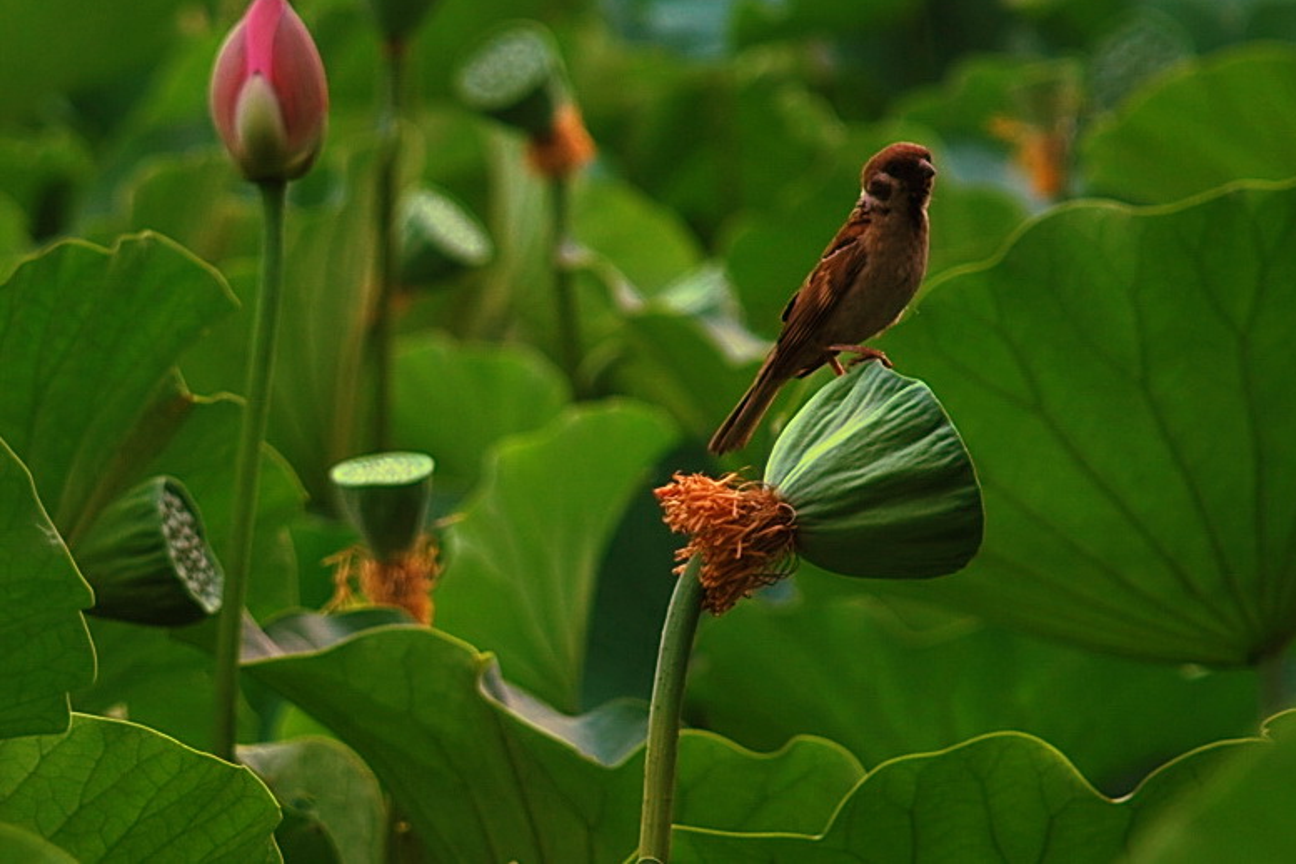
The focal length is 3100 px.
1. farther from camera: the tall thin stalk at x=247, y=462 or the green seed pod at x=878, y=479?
The tall thin stalk.
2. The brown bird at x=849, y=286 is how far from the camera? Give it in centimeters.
115.2 centimeters.
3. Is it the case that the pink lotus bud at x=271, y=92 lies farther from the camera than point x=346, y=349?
Nope.
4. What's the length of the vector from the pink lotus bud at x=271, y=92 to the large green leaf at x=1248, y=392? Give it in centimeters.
44.6 centimeters.
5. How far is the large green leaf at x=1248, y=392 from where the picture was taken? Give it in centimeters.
137.9 centimeters.
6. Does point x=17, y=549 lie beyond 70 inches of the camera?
Nope.
